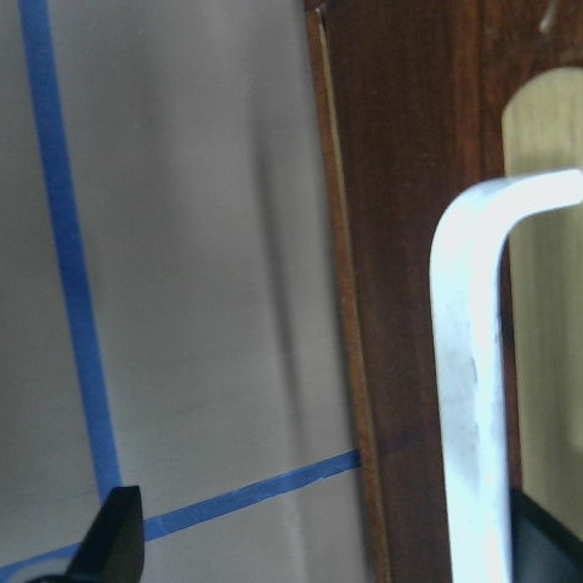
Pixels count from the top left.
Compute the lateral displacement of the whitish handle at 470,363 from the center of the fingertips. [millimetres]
right: 33 mm
